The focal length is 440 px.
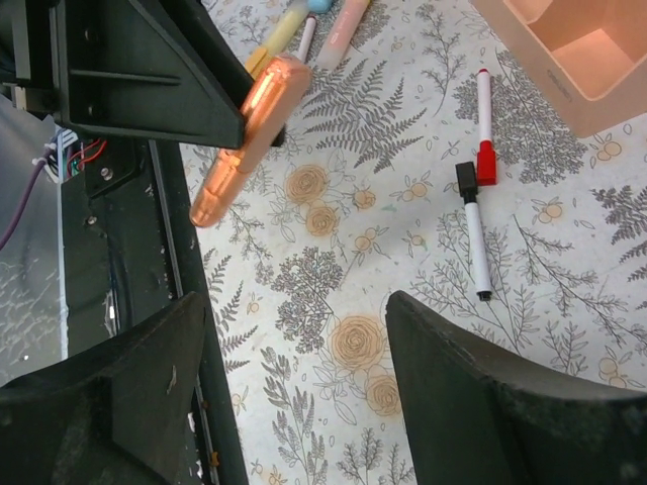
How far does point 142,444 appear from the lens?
3.44 inches

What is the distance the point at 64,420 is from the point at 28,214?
0.552m

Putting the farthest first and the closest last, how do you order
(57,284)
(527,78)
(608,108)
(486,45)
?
(57,284), (486,45), (527,78), (608,108)

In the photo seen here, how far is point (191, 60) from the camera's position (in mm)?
164

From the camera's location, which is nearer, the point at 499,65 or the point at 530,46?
the point at 530,46

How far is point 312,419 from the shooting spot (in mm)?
308

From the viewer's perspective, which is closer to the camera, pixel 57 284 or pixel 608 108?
pixel 608 108

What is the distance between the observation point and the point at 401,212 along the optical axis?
0.348 metres

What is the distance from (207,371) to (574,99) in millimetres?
337

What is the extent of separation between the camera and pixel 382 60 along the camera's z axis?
414mm

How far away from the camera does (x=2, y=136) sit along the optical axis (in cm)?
59.2

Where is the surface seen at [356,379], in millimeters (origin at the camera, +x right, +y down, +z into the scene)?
(23, 97, 309)

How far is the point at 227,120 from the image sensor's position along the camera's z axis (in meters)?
0.165

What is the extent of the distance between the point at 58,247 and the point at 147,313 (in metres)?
0.162

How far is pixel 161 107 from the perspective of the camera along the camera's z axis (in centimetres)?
17.5

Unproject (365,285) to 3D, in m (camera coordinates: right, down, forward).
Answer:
(0.031, 0.033, 0.334)

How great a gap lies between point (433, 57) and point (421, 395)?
358 mm
